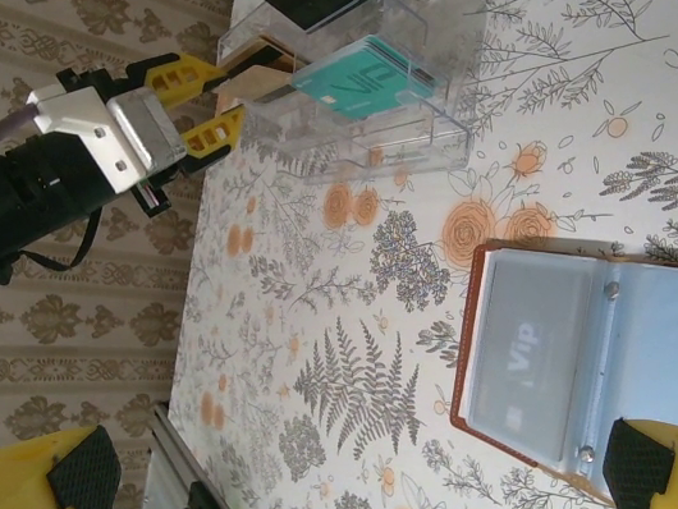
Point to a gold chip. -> I don't see any gold chip in this image.
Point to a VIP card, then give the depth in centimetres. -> [526, 360], 23.7 centimetres
